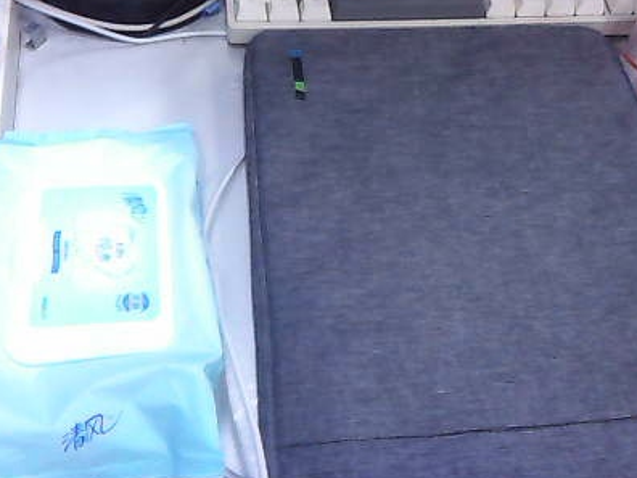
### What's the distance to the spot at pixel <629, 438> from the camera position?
About 36.6 centimetres.

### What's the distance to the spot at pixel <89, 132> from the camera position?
About 43.6 centimetres.

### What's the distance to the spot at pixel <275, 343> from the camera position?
About 38.3 centimetres.

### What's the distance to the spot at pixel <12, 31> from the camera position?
About 50.9 centimetres.

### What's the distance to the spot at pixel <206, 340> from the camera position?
About 35.2 centimetres.

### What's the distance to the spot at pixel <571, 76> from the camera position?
About 51.8 centimetres.

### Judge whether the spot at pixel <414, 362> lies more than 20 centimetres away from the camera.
Yes.

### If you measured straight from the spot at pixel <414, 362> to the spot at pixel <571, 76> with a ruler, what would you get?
About 26.3 centimetres.

